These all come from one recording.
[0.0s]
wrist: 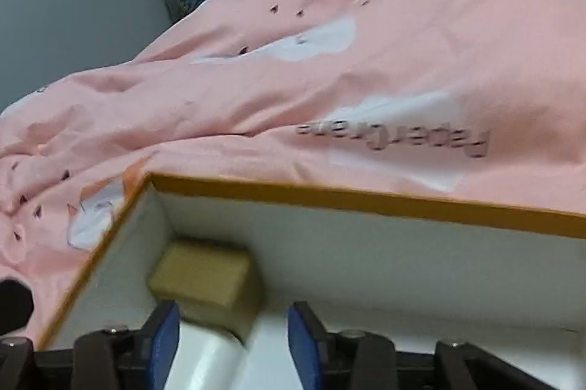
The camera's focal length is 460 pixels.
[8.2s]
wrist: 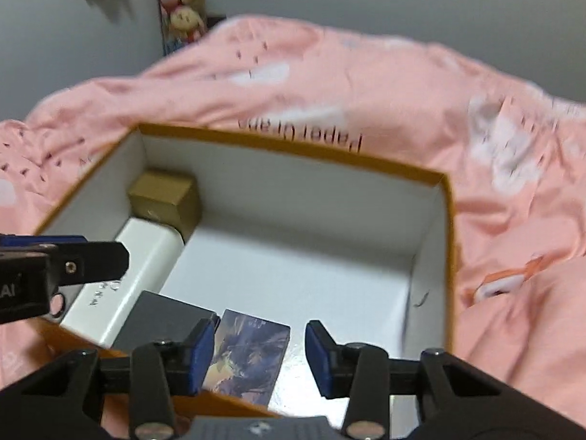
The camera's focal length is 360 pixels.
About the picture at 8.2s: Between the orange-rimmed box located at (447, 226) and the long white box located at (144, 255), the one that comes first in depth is the orange-rimmed box.
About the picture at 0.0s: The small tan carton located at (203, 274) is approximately 7.7 cm in width.
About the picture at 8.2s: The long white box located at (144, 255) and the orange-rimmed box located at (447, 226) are 26.6 cm apart.
